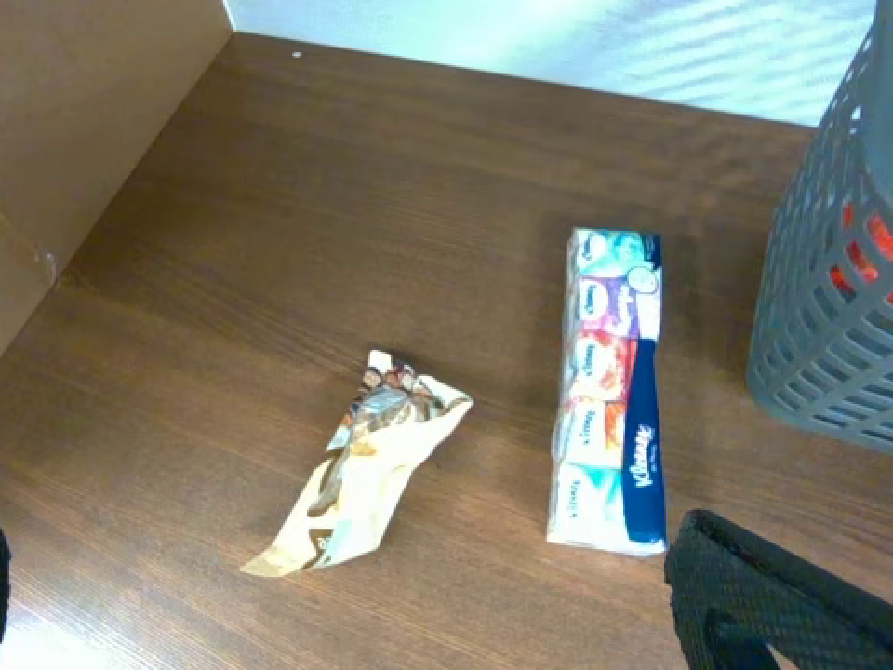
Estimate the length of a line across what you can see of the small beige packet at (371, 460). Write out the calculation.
Actual size ≈ 17.5 cm
Edge pixels: (307, 568), (422, 376)
Size in the image = √((422 − 307)² + (568 − 376)²) = 224 px
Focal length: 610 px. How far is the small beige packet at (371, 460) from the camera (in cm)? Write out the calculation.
Depth = focal length × actual size / size in the image = 610 × 17.5 / 224 = 47.7 cm
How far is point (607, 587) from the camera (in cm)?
45.3
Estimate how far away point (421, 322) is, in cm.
57.7
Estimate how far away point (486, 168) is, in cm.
65.2
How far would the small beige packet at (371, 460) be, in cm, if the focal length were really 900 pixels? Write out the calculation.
Depth = focal length × actual size / size in the image = 900 × 17.5 / 224 = 70.3 cm
